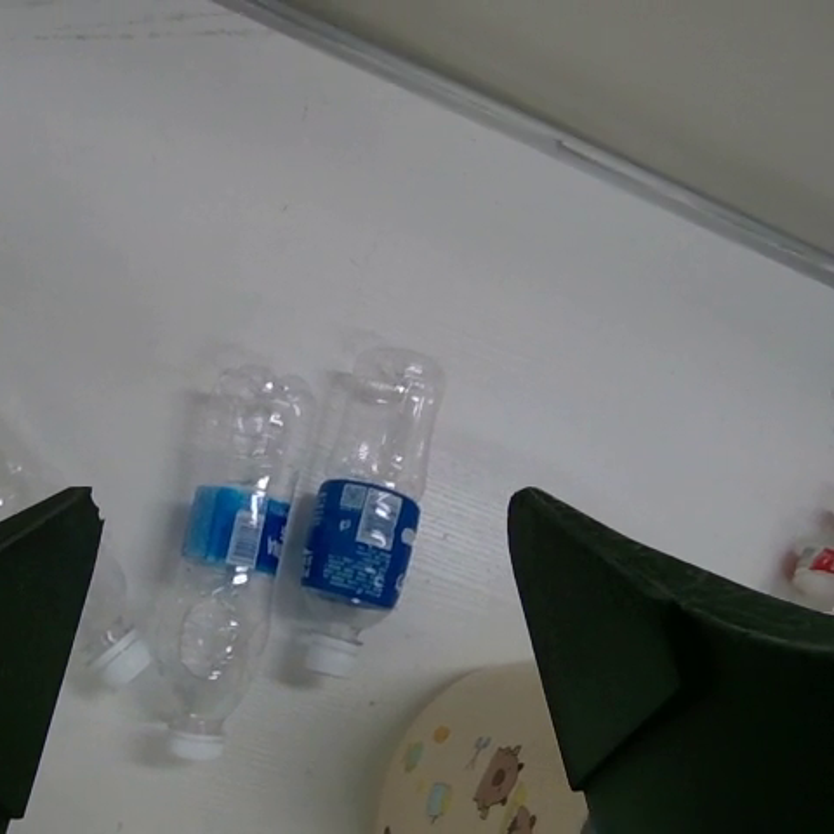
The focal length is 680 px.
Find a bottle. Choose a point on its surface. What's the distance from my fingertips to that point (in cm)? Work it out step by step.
Where the fingertips would meet: at (301, 500), depth ≈ 14.9 cm
Bottle: at (348, 569), depth ≈ 39.9 cm
Forward = object depth - fingertip depth = 39.9 - 14.9 = 25.0 cm
Right of the fingertips ≈ 1.8 cm
Down from the fingertips ≈ 6.7 cm
Straight-line distance = √(forward² + right² + down²) = √(25.0² + 1.8² + 6.7²) = 25.9 cm
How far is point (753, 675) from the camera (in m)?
0.06
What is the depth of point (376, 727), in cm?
43.1
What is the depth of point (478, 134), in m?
0.58
